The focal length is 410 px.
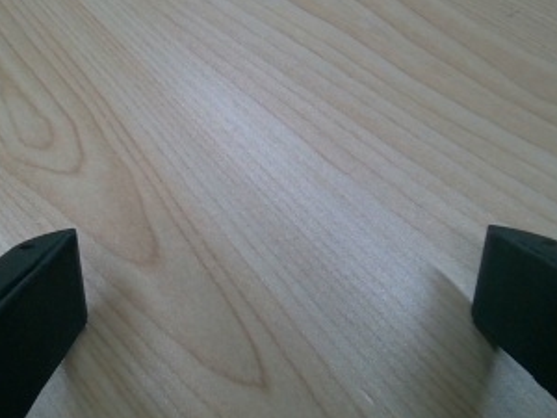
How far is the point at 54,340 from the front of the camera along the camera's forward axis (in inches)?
2.95

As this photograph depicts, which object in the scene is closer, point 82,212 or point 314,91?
point 82,212

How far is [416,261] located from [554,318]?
0.177 ft

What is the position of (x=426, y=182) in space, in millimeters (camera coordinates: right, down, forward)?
(50, -9, 144)

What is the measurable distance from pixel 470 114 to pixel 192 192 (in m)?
0.109

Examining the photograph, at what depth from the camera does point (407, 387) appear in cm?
11.4

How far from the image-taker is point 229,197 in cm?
13.4

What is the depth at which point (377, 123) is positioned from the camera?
15.4cm

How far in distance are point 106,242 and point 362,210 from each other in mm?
84

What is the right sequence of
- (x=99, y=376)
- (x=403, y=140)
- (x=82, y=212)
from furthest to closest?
(x=403, y=140)
(x=82, y=212)
(x=99, y=376)

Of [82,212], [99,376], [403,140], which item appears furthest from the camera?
[403,140]

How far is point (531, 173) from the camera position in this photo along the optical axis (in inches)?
5.90

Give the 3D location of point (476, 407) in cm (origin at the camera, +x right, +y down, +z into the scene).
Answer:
(5.3, 5.4, 11.3)

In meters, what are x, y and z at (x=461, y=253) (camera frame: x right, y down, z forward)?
(0.057, 0.014, 0.133)

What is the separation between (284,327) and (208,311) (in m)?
0.023

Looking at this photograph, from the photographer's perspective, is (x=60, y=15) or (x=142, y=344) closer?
(x=142, y=344)

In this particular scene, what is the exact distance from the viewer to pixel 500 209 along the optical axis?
0.142 m

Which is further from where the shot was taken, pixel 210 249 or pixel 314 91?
pixel 314 91

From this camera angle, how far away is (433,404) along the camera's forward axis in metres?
0.113

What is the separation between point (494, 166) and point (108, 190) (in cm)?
13.5

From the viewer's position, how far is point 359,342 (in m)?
0.118

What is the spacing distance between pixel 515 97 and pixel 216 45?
0.120 metres

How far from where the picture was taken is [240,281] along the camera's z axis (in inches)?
4.81
